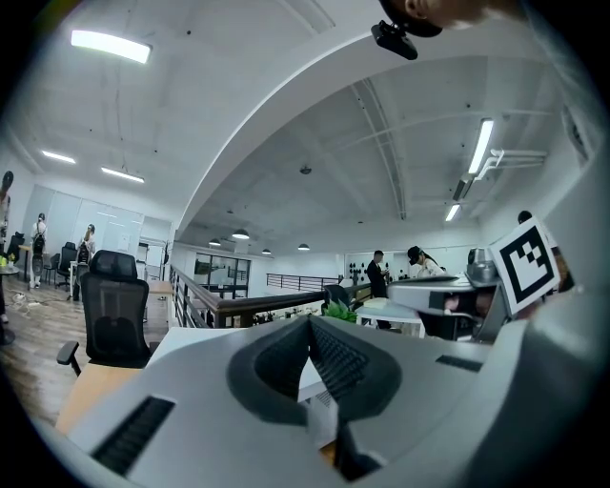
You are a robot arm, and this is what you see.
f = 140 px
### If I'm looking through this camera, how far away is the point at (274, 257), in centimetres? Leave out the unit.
582.2

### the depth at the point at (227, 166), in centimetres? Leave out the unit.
122.6

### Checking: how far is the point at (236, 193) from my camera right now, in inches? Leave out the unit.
146.3

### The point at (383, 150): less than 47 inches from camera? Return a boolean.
false

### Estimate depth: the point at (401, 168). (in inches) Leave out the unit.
99.1

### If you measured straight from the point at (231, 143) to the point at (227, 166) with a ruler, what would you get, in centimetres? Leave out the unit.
32.7

